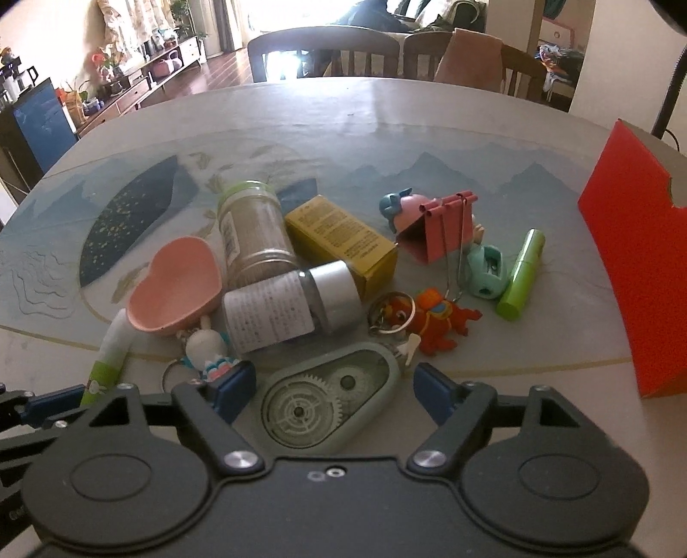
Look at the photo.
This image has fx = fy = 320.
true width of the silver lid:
1.8 cm
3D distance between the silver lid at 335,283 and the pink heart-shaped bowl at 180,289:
10.5 cm
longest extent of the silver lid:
3.3 cm
